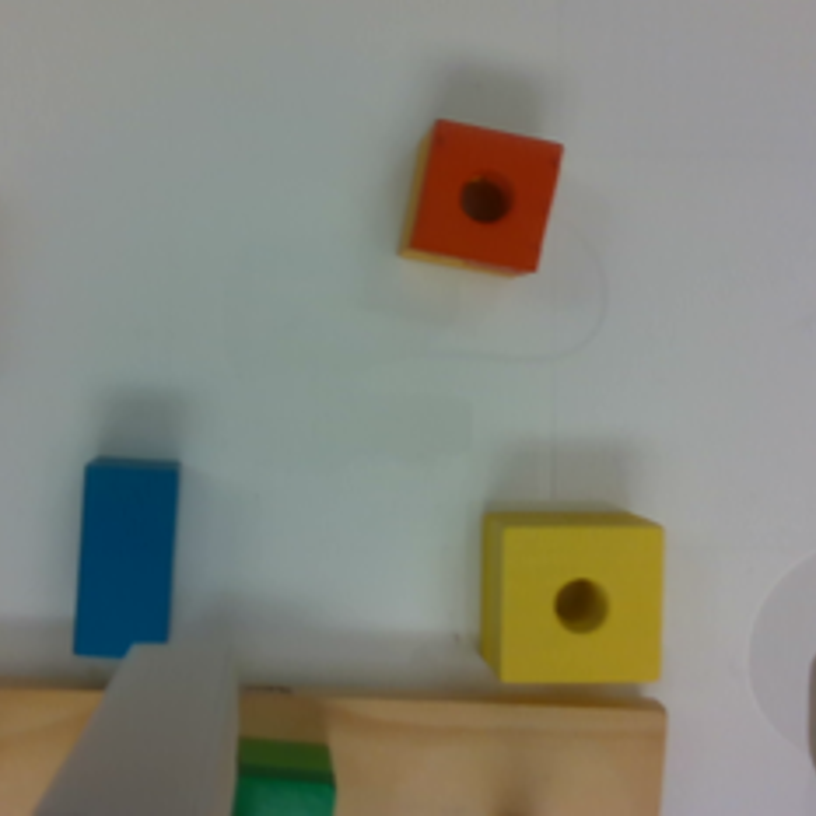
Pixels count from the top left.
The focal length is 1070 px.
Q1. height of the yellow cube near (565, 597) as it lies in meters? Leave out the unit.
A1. 0.030

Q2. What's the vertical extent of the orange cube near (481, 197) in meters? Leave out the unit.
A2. 0.030

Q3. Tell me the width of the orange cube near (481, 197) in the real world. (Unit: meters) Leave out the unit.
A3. 0.041

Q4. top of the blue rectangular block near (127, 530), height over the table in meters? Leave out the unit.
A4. 0.028

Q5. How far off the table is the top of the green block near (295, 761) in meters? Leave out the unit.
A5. 0.046

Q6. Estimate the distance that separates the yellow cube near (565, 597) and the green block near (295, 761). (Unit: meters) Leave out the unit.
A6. 0.104

